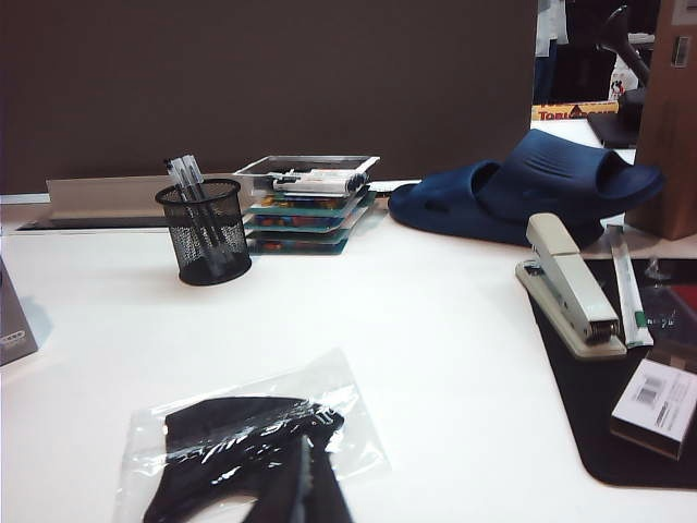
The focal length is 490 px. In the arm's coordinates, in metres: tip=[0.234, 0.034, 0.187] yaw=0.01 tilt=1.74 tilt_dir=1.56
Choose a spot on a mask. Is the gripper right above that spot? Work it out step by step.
Mask: pixel (219, 430)
Where the gripper would land: below the image
Gap right in the image: about -0.102 m
Gap up in the image: about 0.198 m
Image right, in the arm's axes = (cos(yaw), sin(yaw)) = (cos(0.01), sin(0.01)) = (1.000, 0.010)
Image up, in the arm's axes = (-sin(yaw), cos(yaw)) = (-0.010, 1.000)
Move = gap right * image right + gap up * image up = -0.102 * (1.000, 0.010) + 0.198 * (-0.010, 1.000) = (-0.104, 0.197) m
Target = tip + move = (0.234, 0.034) + (-0.104, 0.197) = (0.130, 0.231) m
Length of the move = sqrt((-0.104)^2 + 0.197^2) = 0.223 m
Lined up (within 0.02 m)? 0.223 >= 0.02, so no
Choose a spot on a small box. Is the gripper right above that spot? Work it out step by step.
Small box: pixel (656, 404)
Where the gripper would land: below the image
Gap right in the image: about 0.179 m
Gap up in the image: about 0.178 m
Image right, in the arm's axes = (cos(yaw), sin(yaw)) = (cos(0.01), sin(0.01)) = (1.000, 0.010)
Image up, in the arm's axes = (-sin(yaw), cos(yaw)) = (-0.010, 1.000)
Move = gap right * image right + gap up * image up = 0.179 * (1.000, 0.010) + 0.178 * (-0.010, 1.000) = (0.177, 0.180) m
Target = tip + move = (0.234, 0.034) + (0.177, 0.180) = (0.411, 0.214) m
Length of the move = sqrt(0.177^2 + 0.180^2) = 0.252 m
Lined up (within 0.02 m)? 0.252 >= 0.02, so no
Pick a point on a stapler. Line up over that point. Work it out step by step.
Stapler: pixel (572, 288)
Where the gripper would land: below the image
Gap right in the image: about 0.165 m
Gap up in the image: about 0.280 m
Image right, in the arm's axes = (cos(yaw), sin(yaw)) = (cos(0.01), sin(0.01)) = (1.000, 0.010)
Image up, in the arm's axes = (-sin(yaw), cos(yaw)) = (-0.010, 1.000)
Move = gap right * image right + gap up * image up = 0.165 * (1.000, 0.010) + 0.280 * (-0.010, 1.000) = (0.162, 0.282) m
Target = tip + move = (0.234, 0.034) + (0.162, 0.282) = (0.396, 0.316) m
Length of the move = sqrt(0.162^2 + 0.282^2) = 0.325 m
Lined up before moving (within 0.02 m)? 0.325 >= 0.02, so no
